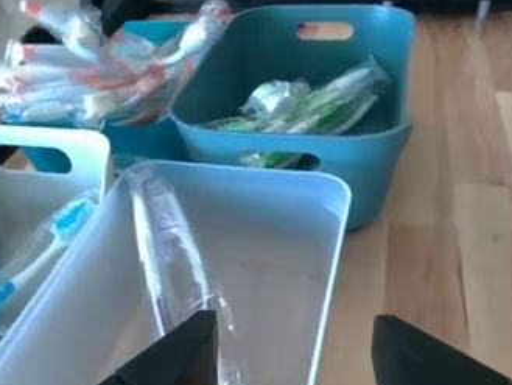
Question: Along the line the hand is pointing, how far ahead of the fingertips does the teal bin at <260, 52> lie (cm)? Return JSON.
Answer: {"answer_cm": 36.8}

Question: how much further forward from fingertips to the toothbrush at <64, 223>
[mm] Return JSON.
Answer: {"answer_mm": 171}

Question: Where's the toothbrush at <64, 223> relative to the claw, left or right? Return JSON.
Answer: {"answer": "left"}

